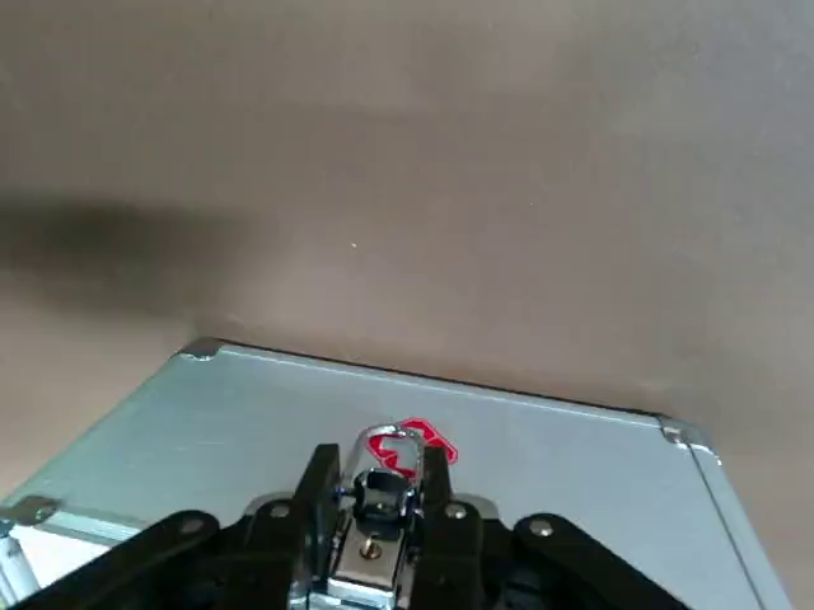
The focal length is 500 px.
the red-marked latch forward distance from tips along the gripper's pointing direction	0.03 metres.
